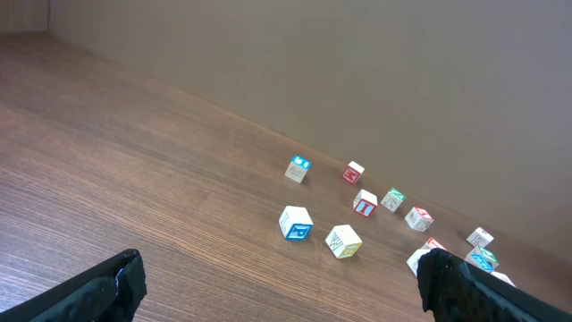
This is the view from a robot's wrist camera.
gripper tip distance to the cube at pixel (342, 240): 288 mm
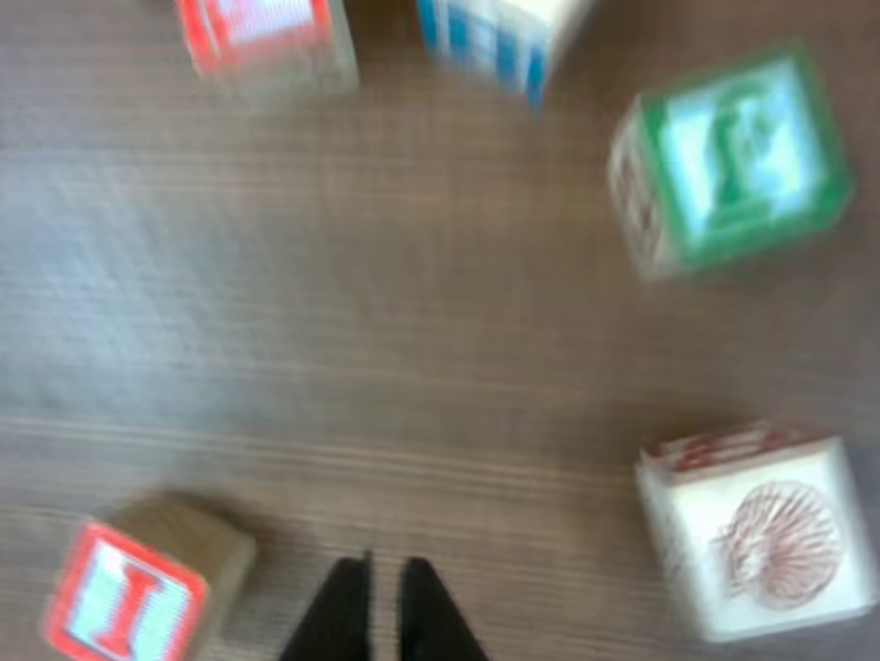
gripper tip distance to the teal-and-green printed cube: 96 mm
